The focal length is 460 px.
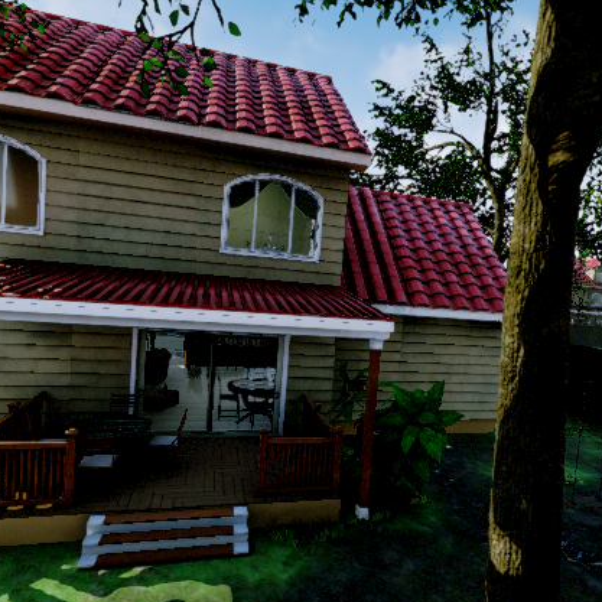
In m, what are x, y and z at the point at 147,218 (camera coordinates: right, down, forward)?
(-2.81, -1.52, 9.13)

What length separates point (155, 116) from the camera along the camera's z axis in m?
8.68

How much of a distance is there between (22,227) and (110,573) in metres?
6.06

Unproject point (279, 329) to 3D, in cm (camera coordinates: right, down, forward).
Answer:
(-27, 41, 653)

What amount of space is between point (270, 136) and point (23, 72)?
422 centimetres

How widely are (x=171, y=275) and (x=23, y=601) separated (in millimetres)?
5348

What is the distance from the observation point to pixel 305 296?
26.1ft

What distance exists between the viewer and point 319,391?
389 inches

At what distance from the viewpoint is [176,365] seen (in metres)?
16.9

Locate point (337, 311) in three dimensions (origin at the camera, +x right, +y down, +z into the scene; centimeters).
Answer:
(58, 16, 702)

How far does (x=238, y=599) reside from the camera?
5.14 metres

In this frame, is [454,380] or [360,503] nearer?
[360,503]

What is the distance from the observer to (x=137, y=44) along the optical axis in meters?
11.8

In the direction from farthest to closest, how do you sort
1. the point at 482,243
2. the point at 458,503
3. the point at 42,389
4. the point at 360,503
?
the point at 482,243 > the point at 42,389 > the point at 458,503 > the point at 360,503

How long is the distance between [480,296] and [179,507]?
8.49 meters

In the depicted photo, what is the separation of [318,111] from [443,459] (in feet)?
26.9

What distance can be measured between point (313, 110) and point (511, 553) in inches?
385

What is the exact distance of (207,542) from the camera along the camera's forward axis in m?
6.17

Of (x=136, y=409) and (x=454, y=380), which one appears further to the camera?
(x=454, y=380)

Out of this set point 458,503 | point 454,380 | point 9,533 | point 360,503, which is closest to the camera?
point 9,533

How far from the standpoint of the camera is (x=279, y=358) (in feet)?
31.8

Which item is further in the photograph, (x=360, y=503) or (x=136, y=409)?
(x=136, y=409)

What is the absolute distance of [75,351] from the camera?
900 centimetres
